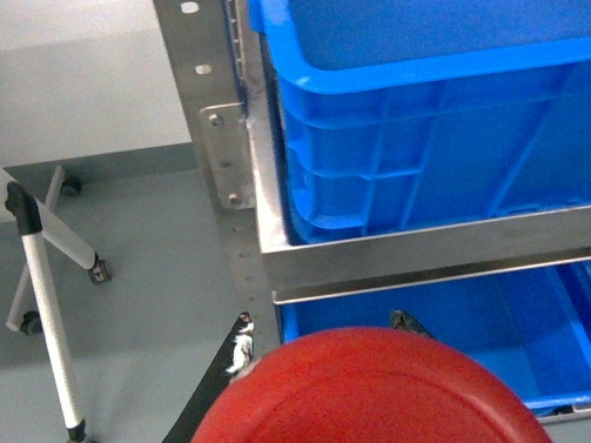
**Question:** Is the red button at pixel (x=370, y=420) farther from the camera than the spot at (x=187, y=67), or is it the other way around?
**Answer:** the spot at (x=187, y=67)

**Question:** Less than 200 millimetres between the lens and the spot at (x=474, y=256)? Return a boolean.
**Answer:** false

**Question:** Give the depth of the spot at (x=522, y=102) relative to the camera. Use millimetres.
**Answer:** 254 millimetres

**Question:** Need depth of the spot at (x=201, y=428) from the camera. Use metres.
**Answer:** 0.073 metres

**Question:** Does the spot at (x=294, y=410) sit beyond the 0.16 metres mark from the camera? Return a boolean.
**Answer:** false

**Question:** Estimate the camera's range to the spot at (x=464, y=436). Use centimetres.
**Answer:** 6.9 centimetres

